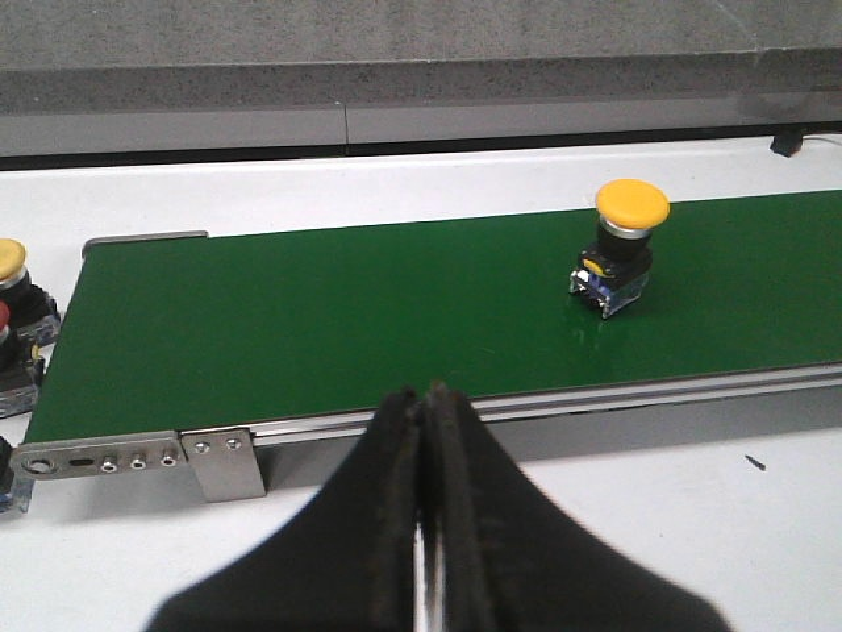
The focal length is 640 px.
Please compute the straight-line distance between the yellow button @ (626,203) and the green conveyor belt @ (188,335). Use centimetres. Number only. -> 25.2
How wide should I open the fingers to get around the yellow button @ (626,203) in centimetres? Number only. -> 3.7
